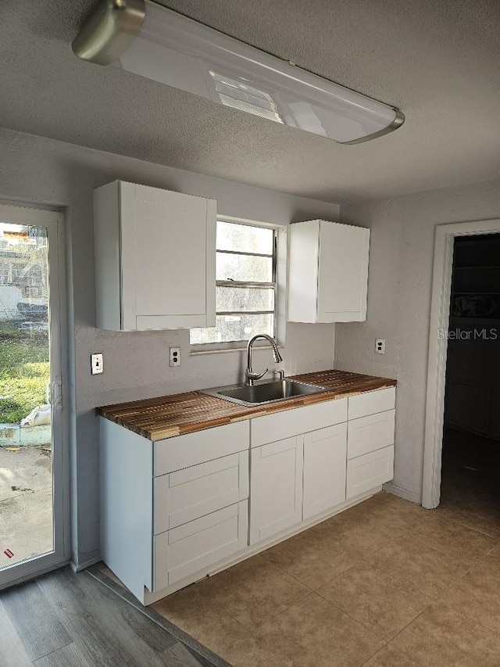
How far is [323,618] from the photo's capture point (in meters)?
2.21

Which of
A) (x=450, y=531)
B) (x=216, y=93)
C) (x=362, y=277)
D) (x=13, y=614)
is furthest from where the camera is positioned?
(x=362, y=277)

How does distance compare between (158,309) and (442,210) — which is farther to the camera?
(442,210)

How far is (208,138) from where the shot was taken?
2250mm

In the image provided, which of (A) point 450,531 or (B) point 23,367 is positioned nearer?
(B) point 23,367

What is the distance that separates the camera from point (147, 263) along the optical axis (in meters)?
2.41

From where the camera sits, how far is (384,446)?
349 cm

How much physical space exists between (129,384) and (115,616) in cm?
118

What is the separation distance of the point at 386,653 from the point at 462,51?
2.35m

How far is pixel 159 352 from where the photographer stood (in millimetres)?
2846

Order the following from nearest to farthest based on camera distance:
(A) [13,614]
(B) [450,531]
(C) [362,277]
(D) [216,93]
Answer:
(D) [216,93] → (A) [13,614] → (B) [450,531] → (C) [362,277]

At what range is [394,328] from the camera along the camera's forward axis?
355 centimetres

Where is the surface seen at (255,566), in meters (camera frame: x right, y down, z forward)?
(0.03, 1.34, 2.63)

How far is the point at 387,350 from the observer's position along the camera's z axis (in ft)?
11.8

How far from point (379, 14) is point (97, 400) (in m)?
2.21

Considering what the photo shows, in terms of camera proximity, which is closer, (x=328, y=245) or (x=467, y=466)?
(x=328, y=245)

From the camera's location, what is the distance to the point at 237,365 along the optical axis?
3270 millimetres

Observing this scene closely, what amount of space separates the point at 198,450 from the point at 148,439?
283mm

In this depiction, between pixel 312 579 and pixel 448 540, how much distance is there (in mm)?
1009

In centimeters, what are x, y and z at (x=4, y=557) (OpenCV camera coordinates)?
(-129, 118, 241)

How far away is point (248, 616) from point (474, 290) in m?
4.15

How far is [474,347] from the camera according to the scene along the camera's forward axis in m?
4.97

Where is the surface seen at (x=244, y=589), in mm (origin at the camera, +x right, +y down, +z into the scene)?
(-31, 1353, 2426)
